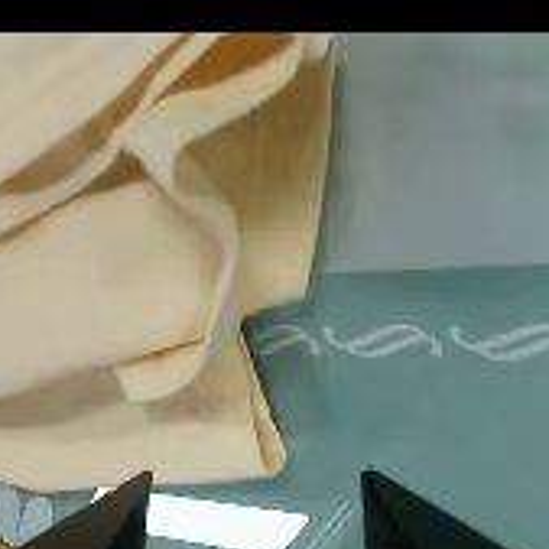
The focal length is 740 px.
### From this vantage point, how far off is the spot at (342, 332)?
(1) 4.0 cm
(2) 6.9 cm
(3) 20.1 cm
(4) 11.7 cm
3

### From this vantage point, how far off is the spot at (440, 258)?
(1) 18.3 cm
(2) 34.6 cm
1

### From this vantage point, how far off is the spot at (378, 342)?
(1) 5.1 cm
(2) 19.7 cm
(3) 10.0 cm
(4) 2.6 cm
2

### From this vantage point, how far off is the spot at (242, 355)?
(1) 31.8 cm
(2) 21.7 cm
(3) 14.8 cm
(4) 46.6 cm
2

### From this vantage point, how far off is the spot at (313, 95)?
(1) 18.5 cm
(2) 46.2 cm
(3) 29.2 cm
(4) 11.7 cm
1

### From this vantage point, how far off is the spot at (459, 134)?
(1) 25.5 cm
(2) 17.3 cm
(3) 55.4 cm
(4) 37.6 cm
2

